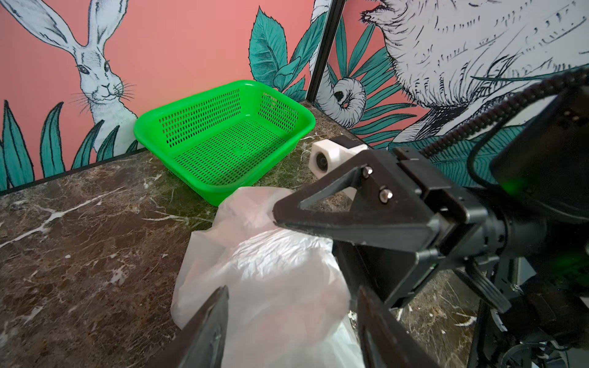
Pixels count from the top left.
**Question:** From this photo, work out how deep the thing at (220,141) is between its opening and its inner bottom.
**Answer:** about 9.4 cm

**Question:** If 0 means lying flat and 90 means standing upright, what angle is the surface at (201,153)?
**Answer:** about 1 degree

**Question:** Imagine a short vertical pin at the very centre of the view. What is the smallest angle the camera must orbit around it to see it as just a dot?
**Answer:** about 44 degrees

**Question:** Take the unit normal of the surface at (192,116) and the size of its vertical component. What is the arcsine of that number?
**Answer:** about 10 degrees

